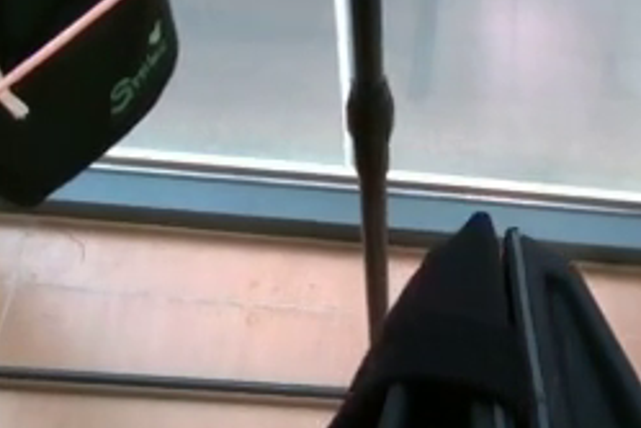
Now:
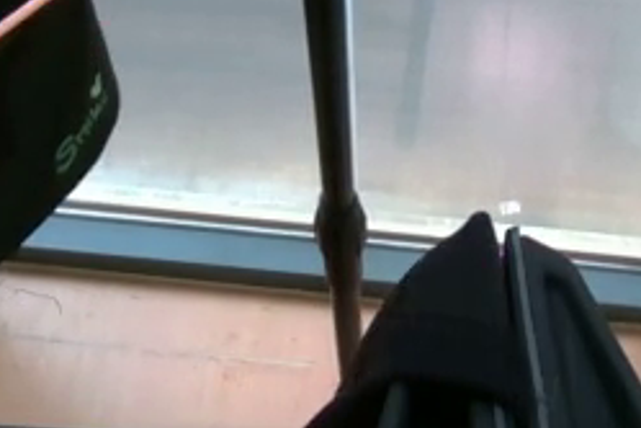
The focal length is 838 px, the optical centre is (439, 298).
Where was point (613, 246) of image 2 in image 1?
[623, 193]
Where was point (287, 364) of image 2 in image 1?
[307, 309]
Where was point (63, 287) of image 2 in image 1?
[90, 239]
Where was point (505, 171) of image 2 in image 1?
[517, 127]
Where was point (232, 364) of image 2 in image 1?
[255, 310]
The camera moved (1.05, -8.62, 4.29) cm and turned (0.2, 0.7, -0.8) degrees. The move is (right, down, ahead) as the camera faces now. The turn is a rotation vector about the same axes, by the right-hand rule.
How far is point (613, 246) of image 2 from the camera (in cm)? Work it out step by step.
Match in image 1: (623, 193)
Lens distortion: small
Without the rotation = (623, 193) rotated by (-0.2, -0.7, 0.8) degrees = (614, 199)
Disparity in y = 199 - 246 = -47 px
Pixels from centre = 199 - 298 = -99 px
Depth = (focal length · move down - pixels from centre · move ahead) / disparity = (838 · (-8.62) - (-99) · 4.29) / (-47) = (-7223.56 - (-424.71)) / (-47) = -6798.85 / (-47) = 144.7 cm
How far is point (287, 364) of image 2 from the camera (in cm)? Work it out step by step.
Match in image 1: (307, 309)
Lens distortion: small
Without the rotation = (307, 309) rotated by (-0.2, -0.7, 0.8) degrees = (296, 310)
Disparity in y = 310 - 364 = -54 px
Pixels from centre = 310 - 298 = 12 px
Depth = (focal length · move down - pixels from centre · move ahead) / disparity = (838 · (-8.62) - 12 · 4.29) / (-54) = (-7223.56 - 51.48) / (-54) = -7275.04 / (-54) = 134.7 cm
